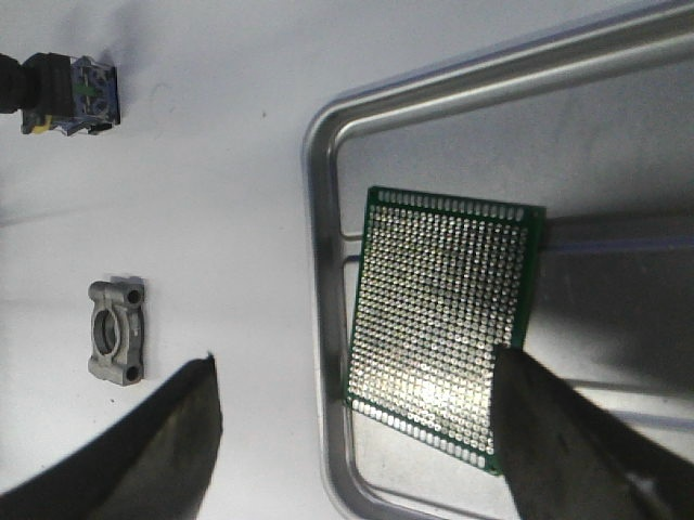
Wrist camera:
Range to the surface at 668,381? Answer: 131 mm
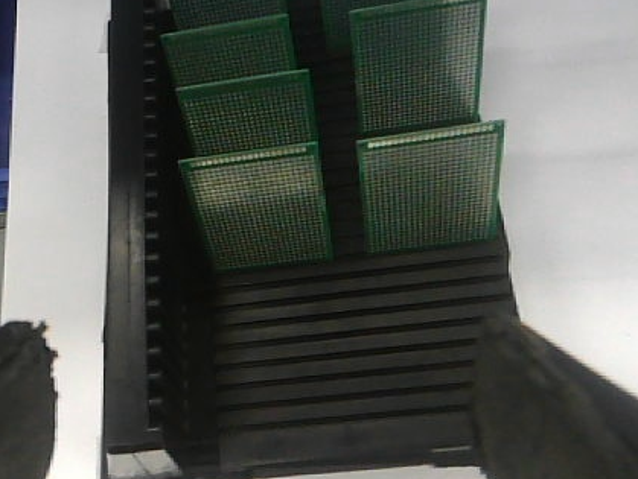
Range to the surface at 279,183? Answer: 322 mm
